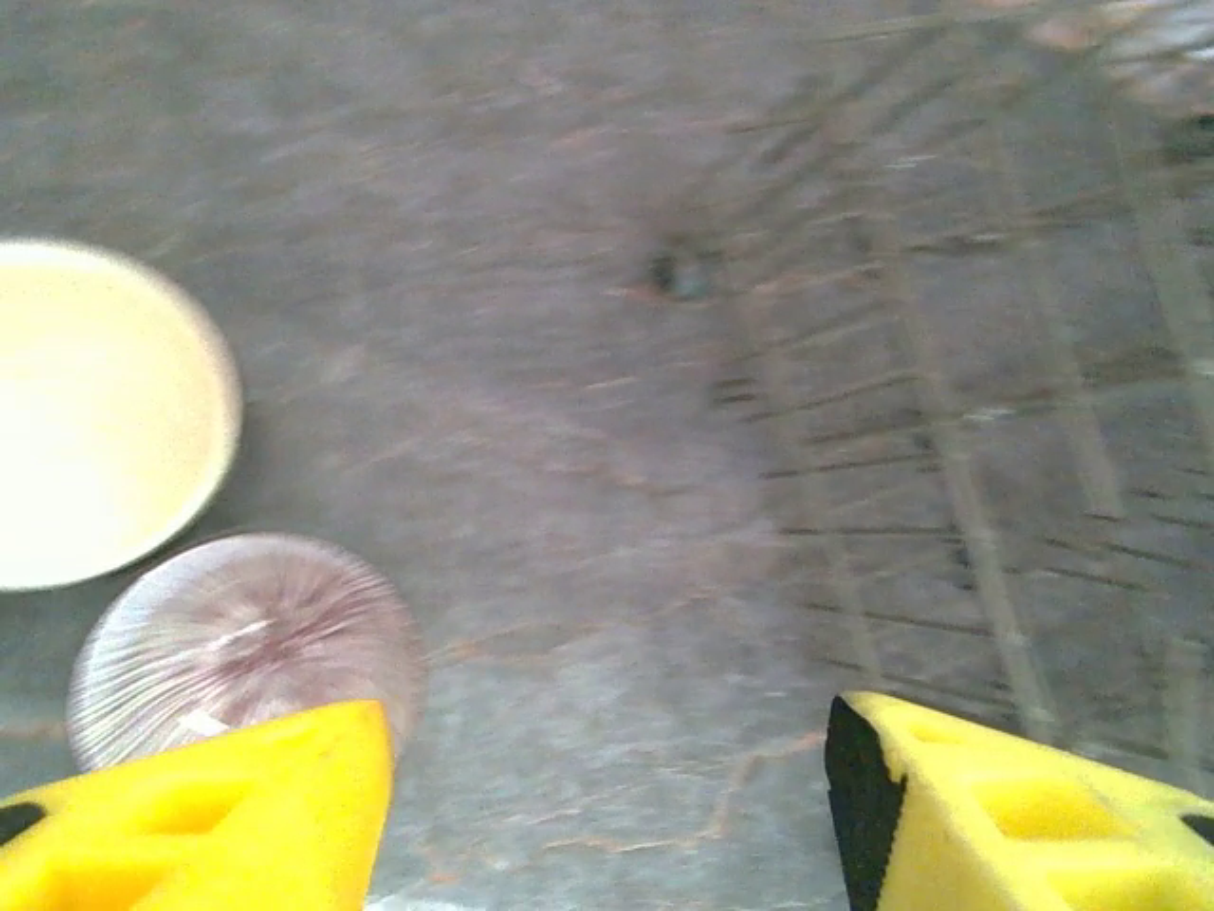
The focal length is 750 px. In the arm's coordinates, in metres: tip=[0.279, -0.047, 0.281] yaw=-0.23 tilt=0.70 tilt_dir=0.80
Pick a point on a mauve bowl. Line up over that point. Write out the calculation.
Mauve bowl: pixel (249, 636)
Where the gripper would land: (396, 614)
Error right in the picture ≈ -0.054 m
Error up in the picture ≈ -0.009 m
Picture right, in the arm's axes = (cos(yaw), sin(yaw)) = (cos(-0.23), sin(-0.23)) = (0.974, -0.228)
Picture up, in the arm's axes = (-sin(yaw), cos(yaw)) = (0.228, 0.974)
Move = error right × picture right + error up × picture up = -0.054 × (0.974, -0.228) + (-0.009) × (0.228, 0.974) = (-0.055, 0.004) m
Target = tip + move = (0.279, -0.047) + (-0.055, 0.004) = (0.224, -0.043) m
Distance to move = √((-0.055)² + 0.004²) = 0.055 m
Lined up already (within 0.02 m)? 0.055 ≥ 0.02, so no
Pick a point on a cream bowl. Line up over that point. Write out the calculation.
Cream bowl: pixel (95, 407)
Where the gripper would land: (396, 614)
Error right in the picture ≈ -0.115 m
Error up in the picture ≈ 0.083 m
Picture right, in the arm's axes = (cos(yaw), sin(yaw)) = (cos(-0.23), sin(-0.23)) = (0.974, -0.228)
Picture up, in the arm's axes = (-sin(yaw), cos(yaw)) = (0.228, 0.974)
Move = error right × picture right + error up × picture up = -0.115 × (0.974, -0.228) + 0.083 × (0.228, 0.974) = (-0.093, 0.107) m
Target = tip + move = (0.279, -0.047) + (-0.093, 0.107) = (0.186, 0.060) m
Distance to move = √((-0.093)² + 0.107²) = 0.142 m
Lined up already (within 0.02 m)? 0.142 ≥ 0.02, so no
